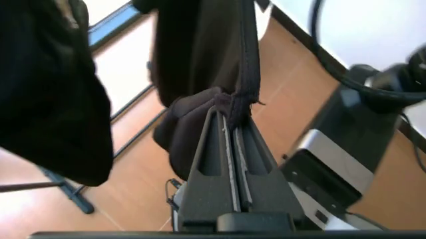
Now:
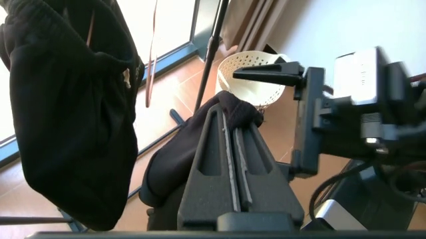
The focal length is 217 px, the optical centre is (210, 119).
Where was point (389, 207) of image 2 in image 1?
[372, 132]
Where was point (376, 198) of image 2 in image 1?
[359, 125]
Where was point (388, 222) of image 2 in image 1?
[369, 146]
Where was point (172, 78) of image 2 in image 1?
[144, 26]
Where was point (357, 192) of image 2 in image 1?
[341, 120]
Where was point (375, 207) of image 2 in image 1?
[357, 133]
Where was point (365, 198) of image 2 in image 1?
[348, 125]
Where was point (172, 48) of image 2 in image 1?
out of view
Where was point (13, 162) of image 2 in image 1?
out of view
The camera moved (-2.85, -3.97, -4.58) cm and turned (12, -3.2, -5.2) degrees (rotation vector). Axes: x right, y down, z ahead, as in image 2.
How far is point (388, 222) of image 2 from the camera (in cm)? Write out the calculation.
Same point in image 1: (369, 146)
Lens distortion: small
Corrected for the turn = (369, 146) rotated by (-12, 3.2, 5.2) degrees = (393, 213)
Disparity in y = 213 − 222 = -9 px, too small to triangulate
Estimated depth ≈ 44.6 cm
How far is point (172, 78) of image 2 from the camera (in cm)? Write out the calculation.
Same point in image 1: (144, 26)
Lens distortion: small
Corrected for the turn = (144, 26) rotated by (-12, 3.2, 5.2) degrees = (167, 72)
Disparity in y = 72 − 78 = -6 px, too small to triangulate
Estimated depth ≈ 163.2 cm
